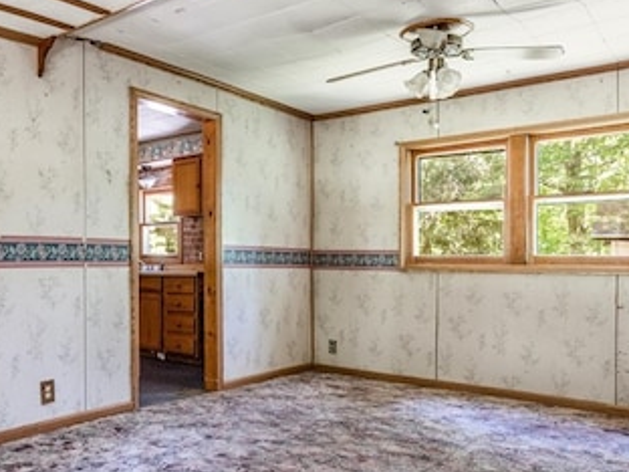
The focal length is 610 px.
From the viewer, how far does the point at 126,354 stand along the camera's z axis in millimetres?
4204

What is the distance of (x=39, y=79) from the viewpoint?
3.78m

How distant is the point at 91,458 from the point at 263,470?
3.16 feet

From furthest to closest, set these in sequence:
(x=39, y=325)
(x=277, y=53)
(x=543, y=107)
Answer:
(x=543, y=107) → (x=277, y=53) → (x=39, y=325)

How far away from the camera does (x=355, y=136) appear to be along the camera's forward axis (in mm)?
6001

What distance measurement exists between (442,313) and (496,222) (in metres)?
0.88

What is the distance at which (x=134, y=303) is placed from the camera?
4.26 metres

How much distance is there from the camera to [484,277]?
521 centimetres

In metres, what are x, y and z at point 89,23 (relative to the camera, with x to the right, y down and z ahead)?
(-1.32, -1.23, 3.56)

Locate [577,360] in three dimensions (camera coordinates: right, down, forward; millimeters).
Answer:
(1953, 953, 4777)

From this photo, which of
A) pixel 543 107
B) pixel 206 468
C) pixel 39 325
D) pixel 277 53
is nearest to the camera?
pixel 206 468

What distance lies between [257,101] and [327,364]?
102 inches

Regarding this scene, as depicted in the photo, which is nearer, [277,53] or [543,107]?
[277,53]

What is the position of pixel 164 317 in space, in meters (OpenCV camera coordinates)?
(-1.68, 0.92, 6.60)

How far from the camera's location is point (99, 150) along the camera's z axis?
162 inches

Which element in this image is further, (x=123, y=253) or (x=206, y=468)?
(x=123, y=253)

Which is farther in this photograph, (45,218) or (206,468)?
(45,218)

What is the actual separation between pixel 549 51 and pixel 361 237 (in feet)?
8.50

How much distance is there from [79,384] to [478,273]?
328 cm

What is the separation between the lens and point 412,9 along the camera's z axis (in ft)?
11.9

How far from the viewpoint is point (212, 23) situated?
373cm

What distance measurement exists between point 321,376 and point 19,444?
3008 millimetres

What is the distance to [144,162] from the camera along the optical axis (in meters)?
7.16
